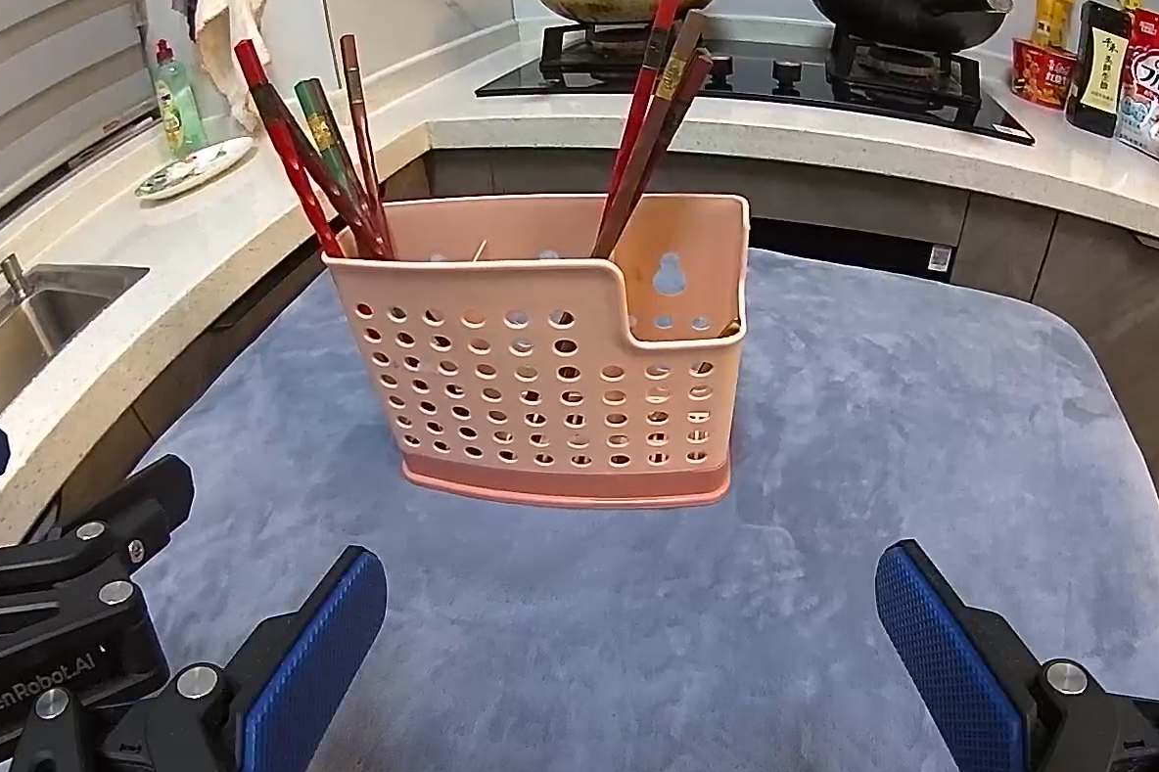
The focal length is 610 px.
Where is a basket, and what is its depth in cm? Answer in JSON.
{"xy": [532, 373], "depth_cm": 26.5}
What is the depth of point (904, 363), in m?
0.394
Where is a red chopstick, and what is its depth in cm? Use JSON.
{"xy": [668, 6], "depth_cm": 21.5}
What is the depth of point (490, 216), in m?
0.282
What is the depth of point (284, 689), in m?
0.070
